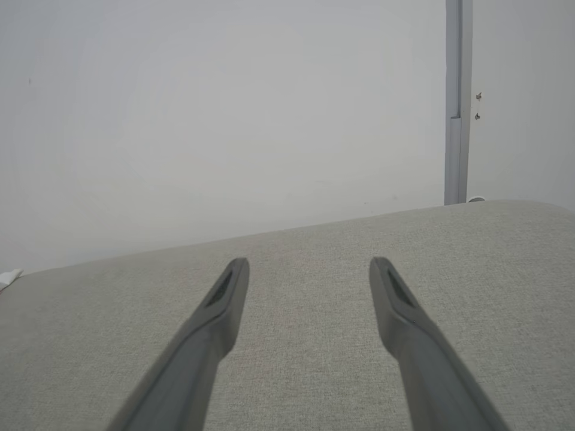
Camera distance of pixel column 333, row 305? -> 30.5 centimeters
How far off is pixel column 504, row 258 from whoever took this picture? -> 32.1 centimeters
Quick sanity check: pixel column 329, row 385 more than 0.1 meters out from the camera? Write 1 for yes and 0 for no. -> 1
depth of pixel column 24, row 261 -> 74.1 centimeters
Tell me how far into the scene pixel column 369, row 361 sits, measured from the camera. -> 24.6 centimeters
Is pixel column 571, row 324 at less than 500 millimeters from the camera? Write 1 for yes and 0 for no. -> 1
